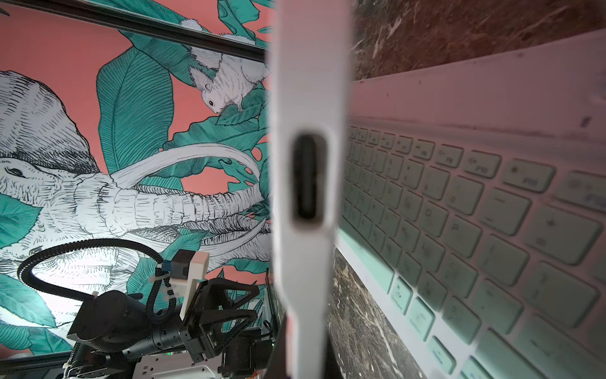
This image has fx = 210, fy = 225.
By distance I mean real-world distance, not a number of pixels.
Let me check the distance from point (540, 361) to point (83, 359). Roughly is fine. 46 centimetres.
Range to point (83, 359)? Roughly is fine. 29 centimetres.
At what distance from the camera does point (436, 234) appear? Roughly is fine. 11 centimetres.
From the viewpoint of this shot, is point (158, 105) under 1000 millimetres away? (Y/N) Y.
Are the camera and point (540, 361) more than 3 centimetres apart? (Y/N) Y.
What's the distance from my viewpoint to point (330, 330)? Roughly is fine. 30 centimetres.
